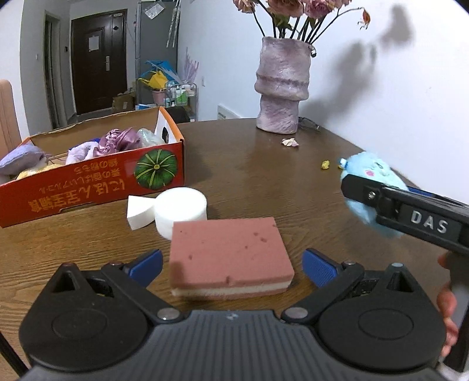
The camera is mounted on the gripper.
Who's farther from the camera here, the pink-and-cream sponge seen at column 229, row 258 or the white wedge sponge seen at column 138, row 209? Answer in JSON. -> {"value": "white wedge sponge"}
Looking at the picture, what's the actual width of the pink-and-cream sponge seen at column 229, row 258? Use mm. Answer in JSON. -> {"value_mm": 101}
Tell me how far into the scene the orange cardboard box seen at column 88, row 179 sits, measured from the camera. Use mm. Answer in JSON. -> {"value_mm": 235}
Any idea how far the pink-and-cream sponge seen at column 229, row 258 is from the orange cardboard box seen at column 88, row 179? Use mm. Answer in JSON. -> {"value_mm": 205}
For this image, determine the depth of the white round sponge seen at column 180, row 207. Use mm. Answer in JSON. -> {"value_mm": 225}
